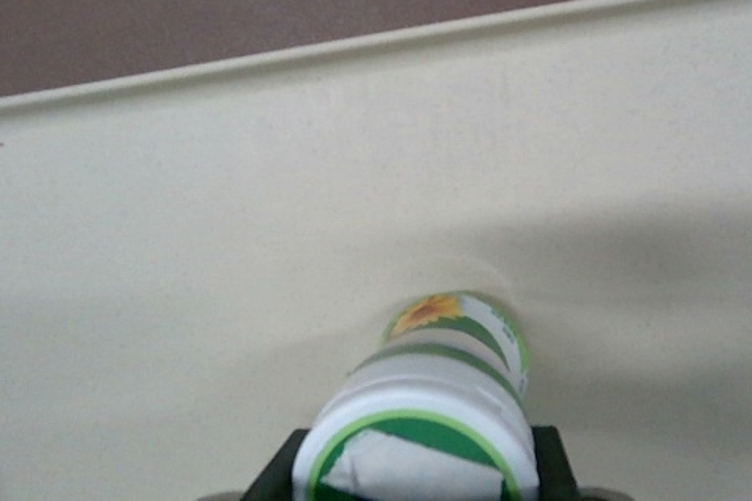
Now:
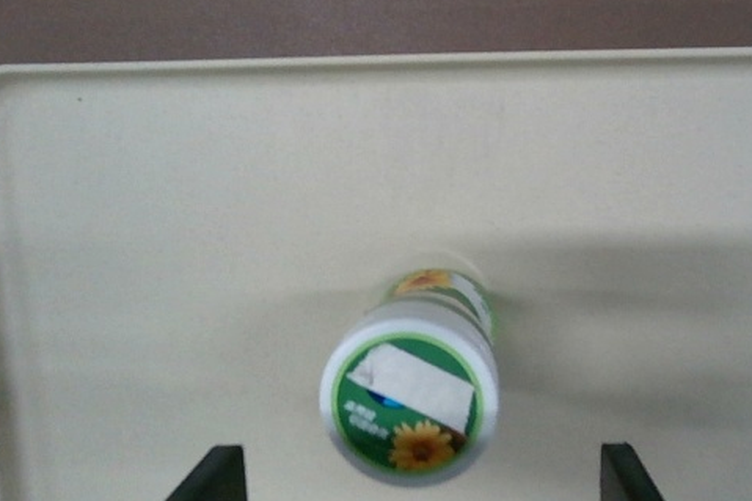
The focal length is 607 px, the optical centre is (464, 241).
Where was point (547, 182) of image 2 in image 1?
[571, 170]
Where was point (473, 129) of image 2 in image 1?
[472, 116]
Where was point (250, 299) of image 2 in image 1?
[231, 355]
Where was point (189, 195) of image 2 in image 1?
[143, 241]
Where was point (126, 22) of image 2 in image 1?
[42, 44]
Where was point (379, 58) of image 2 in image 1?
[345, 44]
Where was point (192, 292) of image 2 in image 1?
[162, 356]
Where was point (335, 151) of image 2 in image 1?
[308, 165]
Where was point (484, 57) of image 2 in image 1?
[474, 24]
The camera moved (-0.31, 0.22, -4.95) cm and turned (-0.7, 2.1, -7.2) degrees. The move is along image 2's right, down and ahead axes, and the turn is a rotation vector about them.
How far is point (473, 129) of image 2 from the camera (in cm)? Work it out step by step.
Match in image 1: (472, 116)
Lens distortion: small
With the camera's turn undone = (472, 116) rotated by (0.7, -2.1, 7.2) degrees = (466, 109)
Shift in y = 109 − 129 = -20 px
Pixels from centre = 109 − 241 = -132 px
Depth = (focal length × move down − pixels from centre × move ahead) / shift = (607 × 0.22 − (-132) × (-4.95)) / (-20) = (133.54 − 653.4) / (-20) = -519.86 / (-20) = 26.0 cm
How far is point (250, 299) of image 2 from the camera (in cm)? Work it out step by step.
Match in image 1: (231, 355)
Lens distortion: small
With the camera's turn undone = (231, 355) rotated by (0.7, -2.1, 7.2) degrees = (193, 317)
Shift in x = 193 − 250 = -57 px
Pixels from centre = 193 − 464 = -271 px
Depth = (focal length × move right − pixels from centre × move ahead) / shift = (607 × (-0.31) − (-271) × (-4.95)) / (-57) = (-188.17 − 1341.45) / (-57) = -1529.62 / (-57) = 26.8 cm
